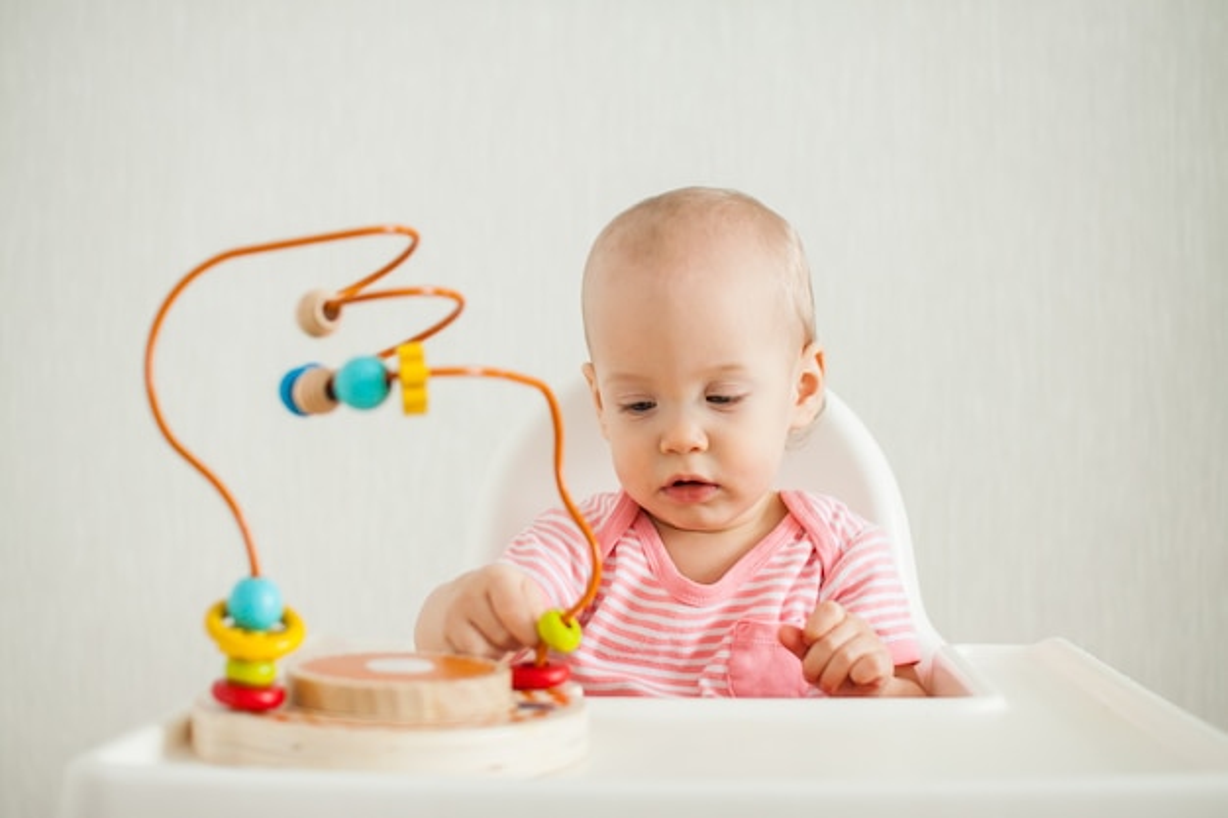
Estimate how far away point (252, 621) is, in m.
0.573
